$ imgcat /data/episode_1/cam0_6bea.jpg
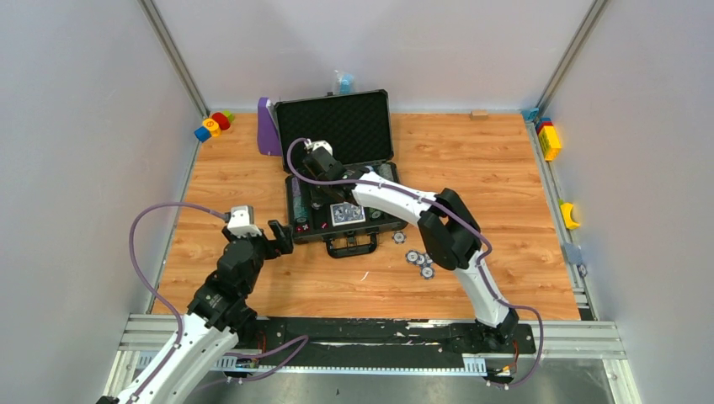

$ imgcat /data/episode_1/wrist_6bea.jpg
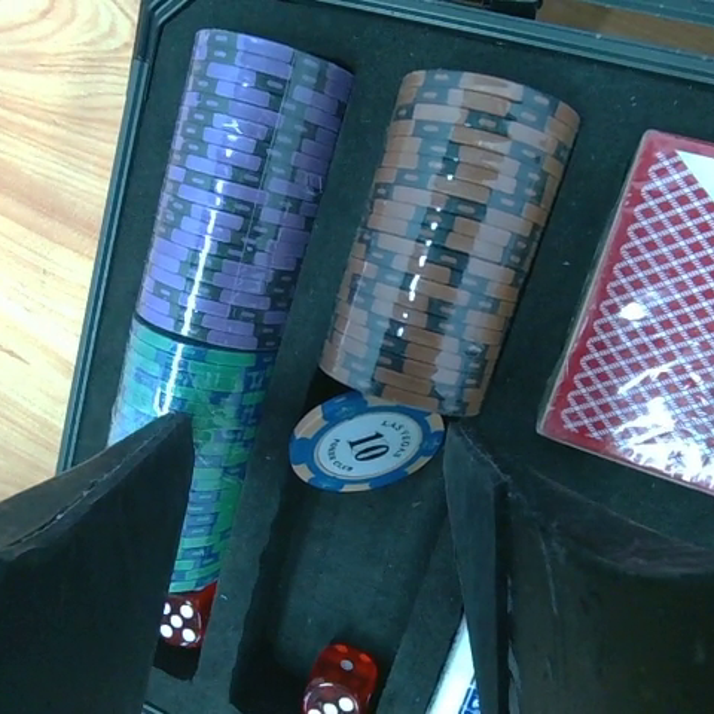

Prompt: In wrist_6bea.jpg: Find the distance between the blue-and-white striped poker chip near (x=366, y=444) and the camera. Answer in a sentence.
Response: I'd estimate 0.161 metres.

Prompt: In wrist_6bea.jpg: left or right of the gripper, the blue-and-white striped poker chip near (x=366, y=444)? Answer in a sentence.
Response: Pretty sure it's right.

